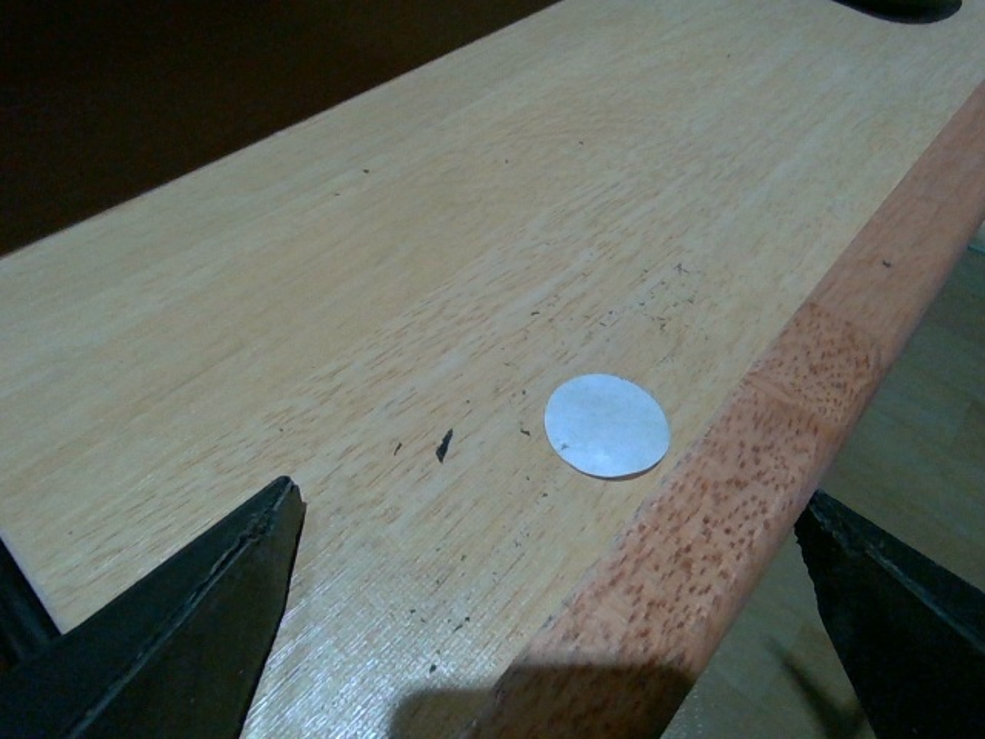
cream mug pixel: Not in the image.
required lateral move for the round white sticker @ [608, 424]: right
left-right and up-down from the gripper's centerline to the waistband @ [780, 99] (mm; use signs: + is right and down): Can't see any waistband.
